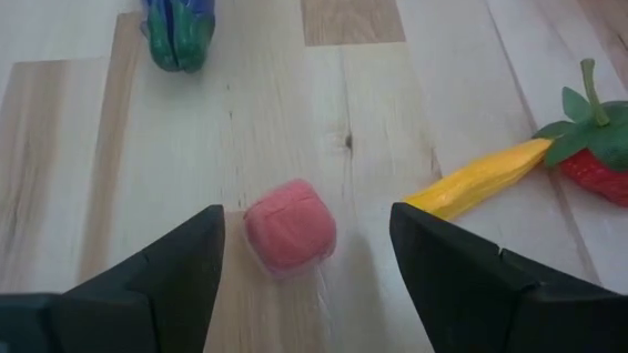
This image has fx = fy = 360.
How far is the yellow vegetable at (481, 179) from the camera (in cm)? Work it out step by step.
True span: about 1.4 cm
Opposite edges: (471, 160), (491, 196)
Apparent span = sqrt((491 - 471)^2 + (196 - 160)^2) = 41 px
Distance from the camera = focal length * true span / apparent span = 360 * 1.4 / 41 = 12.3 cm
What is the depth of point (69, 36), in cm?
16.6
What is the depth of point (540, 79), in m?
0.154
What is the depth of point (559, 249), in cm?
12.5
